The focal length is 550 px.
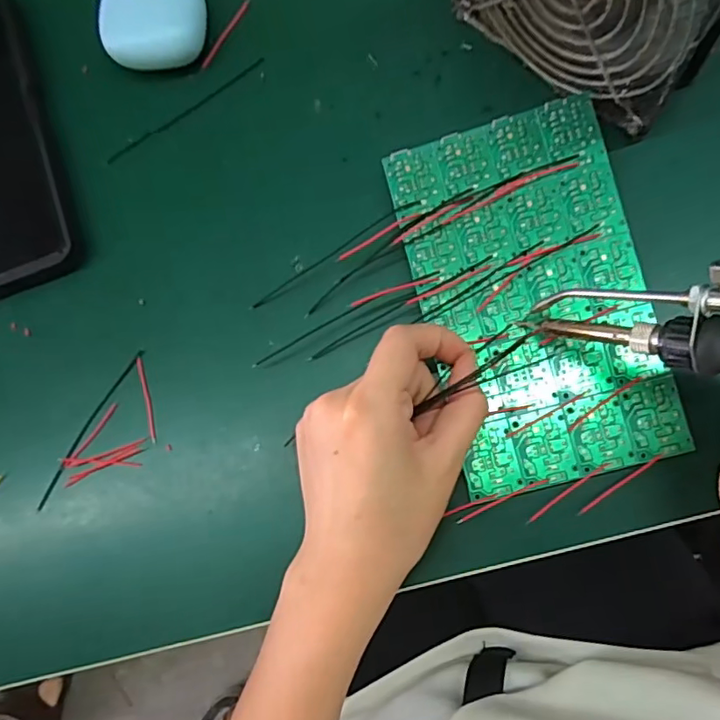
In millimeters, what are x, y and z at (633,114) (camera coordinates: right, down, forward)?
(130, -115, 267)

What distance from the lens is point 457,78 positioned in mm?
301

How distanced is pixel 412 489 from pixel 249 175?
0.193 meters

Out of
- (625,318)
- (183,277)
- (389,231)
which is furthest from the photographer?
(183,277)

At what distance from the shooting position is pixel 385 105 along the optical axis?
0.308 metres

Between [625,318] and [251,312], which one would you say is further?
[251,312]

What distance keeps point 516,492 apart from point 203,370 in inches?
6.74

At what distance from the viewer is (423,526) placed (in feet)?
0.756

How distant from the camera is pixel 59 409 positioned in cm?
31.1

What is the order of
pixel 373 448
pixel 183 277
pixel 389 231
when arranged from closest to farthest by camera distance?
pixel 373 448 < pixel 389 231 < pixel 183 277

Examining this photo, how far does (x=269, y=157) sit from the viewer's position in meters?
0.313

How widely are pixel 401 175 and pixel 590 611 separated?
31.8cm

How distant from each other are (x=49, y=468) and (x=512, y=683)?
0.988 ft

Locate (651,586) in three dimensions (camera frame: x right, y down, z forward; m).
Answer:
(0.218, 0.169, 0.383)

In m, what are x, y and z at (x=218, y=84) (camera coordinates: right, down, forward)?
(-0.075, -0.146, 0.324)

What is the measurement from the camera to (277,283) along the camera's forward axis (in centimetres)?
29.9

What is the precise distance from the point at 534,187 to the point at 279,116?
14.2cm

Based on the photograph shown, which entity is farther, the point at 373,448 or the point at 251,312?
the point at 251,312

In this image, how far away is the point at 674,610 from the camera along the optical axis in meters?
0.376

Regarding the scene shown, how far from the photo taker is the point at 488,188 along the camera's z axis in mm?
273

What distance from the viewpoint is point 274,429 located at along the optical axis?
0.941 ft

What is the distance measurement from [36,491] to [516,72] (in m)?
0.334

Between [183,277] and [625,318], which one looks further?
[183,277]
